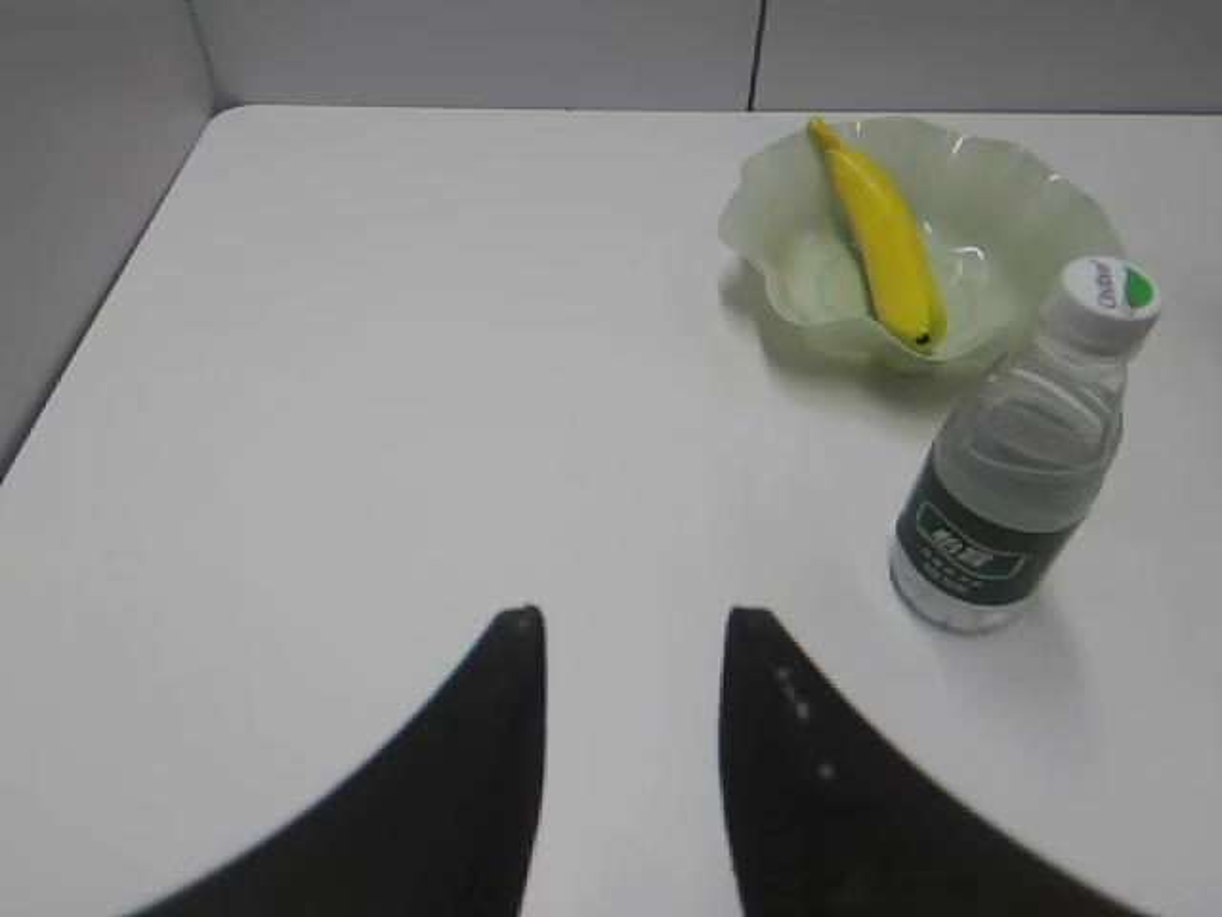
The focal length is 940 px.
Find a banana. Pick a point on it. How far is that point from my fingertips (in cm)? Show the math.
Where the fingertips would meet: pixel (632, 701), depth ~ 12.0 cm
Banana: pixel (877, 230), depth ~ 53.7 cm
Forward = object depth - fingertip depth = 53.7 - 12.0 = 41.7 cm
Right of the fingertips ~ 14.9 cm
Down from the fingertips ~ -14.6 cm
Straight-line distance = sqrt(forward**2 + right**2 + down**2) = sqrt(41.7**2 + 14.9**2 + (-14.6)**2) = 46.6 cm
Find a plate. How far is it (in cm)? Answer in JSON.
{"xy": [812, 287], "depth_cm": 55.6}
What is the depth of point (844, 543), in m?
0.43
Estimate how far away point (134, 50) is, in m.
0.57
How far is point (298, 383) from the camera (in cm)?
49.4
